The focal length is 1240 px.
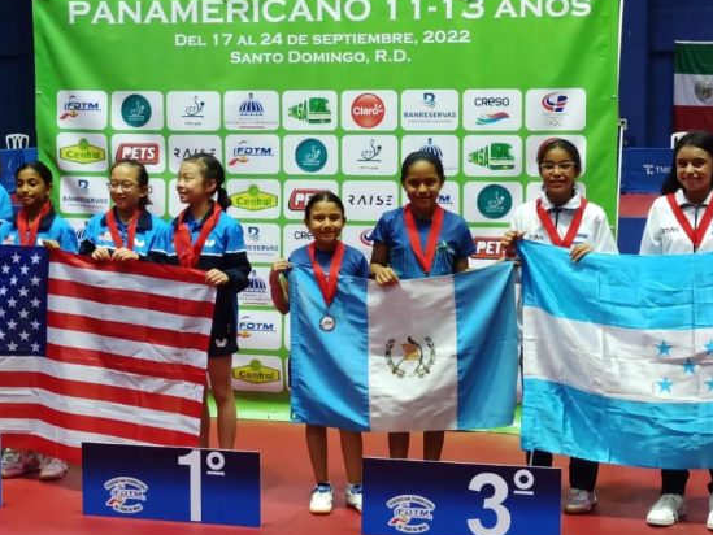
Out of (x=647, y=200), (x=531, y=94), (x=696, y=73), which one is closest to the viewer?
(x=531, y=94)

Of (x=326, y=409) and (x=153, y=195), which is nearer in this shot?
(x=326, y=409)

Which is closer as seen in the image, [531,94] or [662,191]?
[662,191]

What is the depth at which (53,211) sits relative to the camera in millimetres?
6374

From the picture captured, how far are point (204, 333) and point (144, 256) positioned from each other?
0.54 meters

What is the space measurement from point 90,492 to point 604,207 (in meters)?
3.20

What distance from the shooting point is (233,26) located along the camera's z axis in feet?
24.4

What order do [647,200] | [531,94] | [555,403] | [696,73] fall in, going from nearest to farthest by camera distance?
[555,403] → [531,94] → [647,200] → [696,73]

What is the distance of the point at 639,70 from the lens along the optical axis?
23337mm

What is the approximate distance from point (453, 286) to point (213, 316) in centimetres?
115

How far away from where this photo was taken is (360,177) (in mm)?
7359

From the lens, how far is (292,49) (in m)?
7.35

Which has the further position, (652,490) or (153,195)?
(153,195)

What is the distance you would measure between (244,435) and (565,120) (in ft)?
8.43

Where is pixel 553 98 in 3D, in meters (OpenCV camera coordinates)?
(1.11, -0.96, 6.99)

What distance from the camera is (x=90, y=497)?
5.70 meters

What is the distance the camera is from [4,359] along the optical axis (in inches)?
244

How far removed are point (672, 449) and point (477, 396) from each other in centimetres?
90

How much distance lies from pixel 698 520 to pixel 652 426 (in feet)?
1.84

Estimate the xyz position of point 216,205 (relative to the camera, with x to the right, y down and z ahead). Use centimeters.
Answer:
(-68, -30, 606)

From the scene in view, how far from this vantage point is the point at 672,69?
2381 centimetres

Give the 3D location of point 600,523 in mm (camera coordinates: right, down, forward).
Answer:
(1089, 1144, 5540)

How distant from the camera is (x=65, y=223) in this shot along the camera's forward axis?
20.8 ft
